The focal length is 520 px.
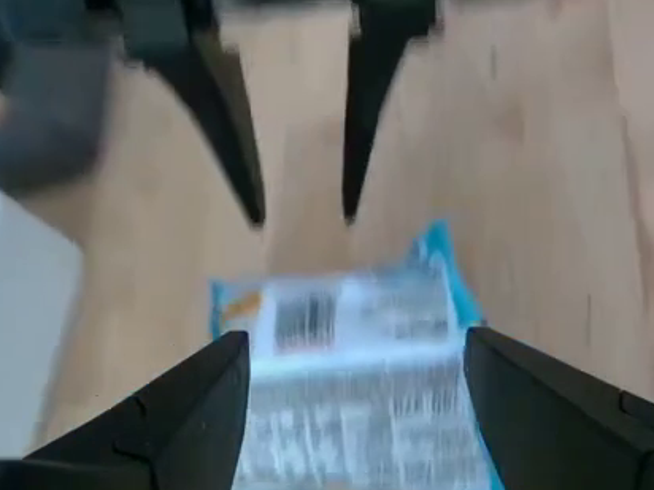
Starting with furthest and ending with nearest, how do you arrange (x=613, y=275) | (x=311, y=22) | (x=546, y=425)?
1. (x=311, y=22)
2. (x=613, y=275)
3. (x=546, y=425)

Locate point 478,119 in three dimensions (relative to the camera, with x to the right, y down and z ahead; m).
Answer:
(0.084, -0.069, 0.290)

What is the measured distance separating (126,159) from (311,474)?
259 mm

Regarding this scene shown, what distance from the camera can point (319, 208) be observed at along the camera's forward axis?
300 mm

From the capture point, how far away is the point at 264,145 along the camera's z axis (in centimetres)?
33.0

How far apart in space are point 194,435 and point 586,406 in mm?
54

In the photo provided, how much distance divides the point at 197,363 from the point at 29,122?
298mm

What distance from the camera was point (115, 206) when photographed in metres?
0.349

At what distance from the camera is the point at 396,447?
200mm

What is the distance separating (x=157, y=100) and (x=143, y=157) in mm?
48

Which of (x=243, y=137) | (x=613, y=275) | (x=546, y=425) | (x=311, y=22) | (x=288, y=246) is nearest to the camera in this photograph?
(x=546, y=425)

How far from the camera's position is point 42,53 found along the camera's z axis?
12.86 inches

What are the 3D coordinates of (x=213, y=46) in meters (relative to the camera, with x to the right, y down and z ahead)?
(-0.039, -0.068, 0.176)

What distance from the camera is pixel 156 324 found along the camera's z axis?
12.01 inches

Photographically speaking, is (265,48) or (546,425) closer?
(546,425)

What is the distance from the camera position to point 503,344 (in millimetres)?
95

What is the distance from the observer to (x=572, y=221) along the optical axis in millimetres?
255

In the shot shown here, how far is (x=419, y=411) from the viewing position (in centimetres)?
20.2

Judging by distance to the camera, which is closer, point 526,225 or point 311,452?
point 311,452

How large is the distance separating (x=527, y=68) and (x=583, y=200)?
0.085m

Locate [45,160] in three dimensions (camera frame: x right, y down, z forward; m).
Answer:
(-0.192, -0.057, 0.342)

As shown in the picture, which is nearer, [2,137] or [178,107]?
[2,137]

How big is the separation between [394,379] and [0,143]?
11.07 inches
